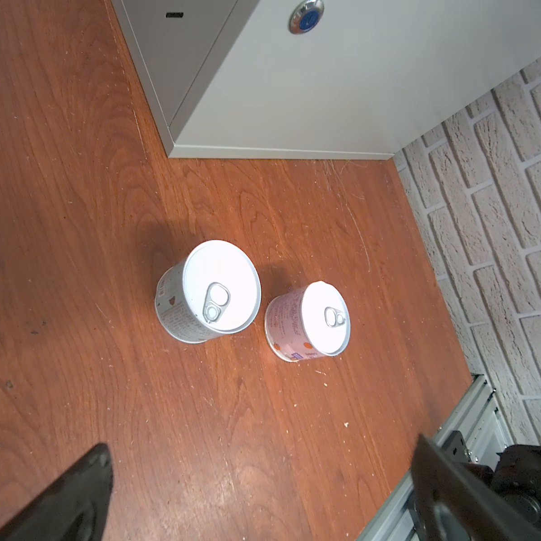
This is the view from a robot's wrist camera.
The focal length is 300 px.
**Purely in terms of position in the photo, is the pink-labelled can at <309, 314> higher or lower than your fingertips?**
The pink-labelled can at <309, 314> is higher in the photo.

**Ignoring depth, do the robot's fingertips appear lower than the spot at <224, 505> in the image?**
No.

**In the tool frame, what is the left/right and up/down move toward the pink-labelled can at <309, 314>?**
The in-plane displacement from the gripper axis to the pink-labelled can at <309, 314> amounts to 49 mm to the right and 78 mm down.

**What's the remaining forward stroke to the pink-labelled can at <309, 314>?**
The remaining forward travel before the fingers are even with the pink-labelled can at <309, 314> is 199 mm.

